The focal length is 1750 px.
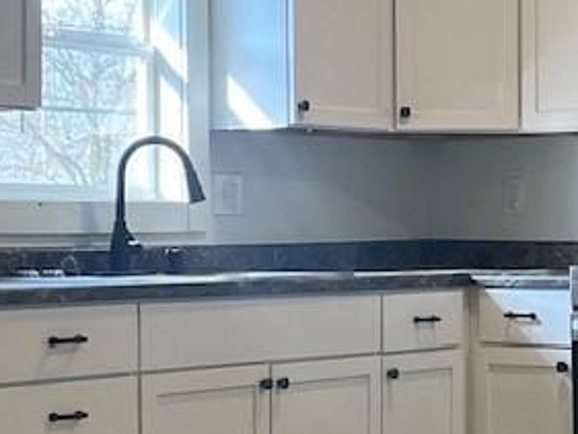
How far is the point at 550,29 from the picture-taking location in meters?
4.94

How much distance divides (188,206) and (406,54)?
76cm

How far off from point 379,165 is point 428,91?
19.4 inches

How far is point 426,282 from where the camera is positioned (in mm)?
4557

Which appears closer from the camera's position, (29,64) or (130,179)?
(29,64)

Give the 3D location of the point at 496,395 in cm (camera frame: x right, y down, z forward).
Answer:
(56, 48, 466)

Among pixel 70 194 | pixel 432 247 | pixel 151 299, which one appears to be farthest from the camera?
pixel 432 247

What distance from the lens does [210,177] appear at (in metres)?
4.88

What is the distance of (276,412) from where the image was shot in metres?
4.14

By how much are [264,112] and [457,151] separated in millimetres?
962

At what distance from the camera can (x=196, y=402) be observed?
13.0 feet

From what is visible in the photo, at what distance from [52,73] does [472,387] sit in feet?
4.54

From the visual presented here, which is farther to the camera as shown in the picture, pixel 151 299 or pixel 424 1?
pixel 424 1

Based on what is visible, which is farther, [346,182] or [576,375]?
[346,182]

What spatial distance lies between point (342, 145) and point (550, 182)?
2.11ft

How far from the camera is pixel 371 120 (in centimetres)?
492

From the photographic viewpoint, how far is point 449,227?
5.53 m

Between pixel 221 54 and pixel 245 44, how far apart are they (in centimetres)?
9

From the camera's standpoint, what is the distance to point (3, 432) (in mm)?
3560

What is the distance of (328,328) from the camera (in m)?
4.28

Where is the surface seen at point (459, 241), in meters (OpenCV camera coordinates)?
(0.54, 0.08, 5.50)

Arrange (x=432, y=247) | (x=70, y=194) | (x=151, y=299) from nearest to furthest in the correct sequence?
(x=151, y=299), (x=70, y=194), (x=432, y=247)

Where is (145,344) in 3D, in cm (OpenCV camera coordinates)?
(-31, 28, 385)
